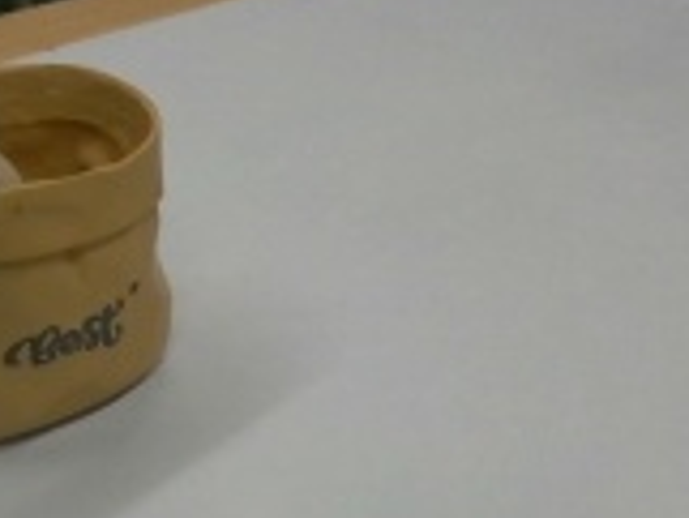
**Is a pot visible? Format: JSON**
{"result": true}

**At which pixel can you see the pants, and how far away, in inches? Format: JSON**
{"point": null, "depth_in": null}

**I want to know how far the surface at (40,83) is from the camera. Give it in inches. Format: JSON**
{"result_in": 10.4}

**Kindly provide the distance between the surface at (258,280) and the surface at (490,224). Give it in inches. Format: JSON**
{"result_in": 3.9}

